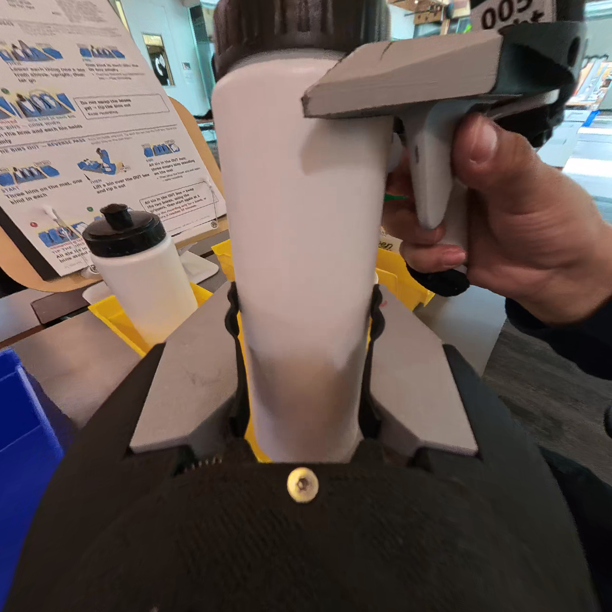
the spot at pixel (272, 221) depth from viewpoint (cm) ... 9.4
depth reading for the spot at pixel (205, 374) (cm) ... 7.8
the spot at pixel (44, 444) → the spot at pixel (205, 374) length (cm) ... 36.0
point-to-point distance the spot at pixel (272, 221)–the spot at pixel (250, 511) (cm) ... 8.3
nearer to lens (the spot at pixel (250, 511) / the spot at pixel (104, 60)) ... spot at pixel (250, 511)
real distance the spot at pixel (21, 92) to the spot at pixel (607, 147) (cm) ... 785.5
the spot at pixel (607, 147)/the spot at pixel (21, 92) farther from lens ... spot at pixel (607, 147)
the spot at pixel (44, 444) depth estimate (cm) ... 28.7
